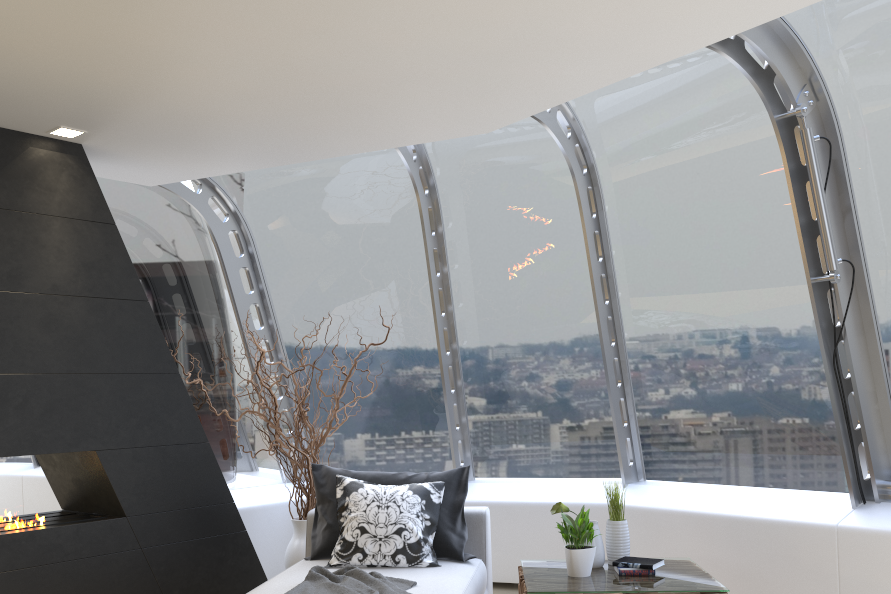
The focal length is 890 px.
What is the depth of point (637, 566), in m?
4.694
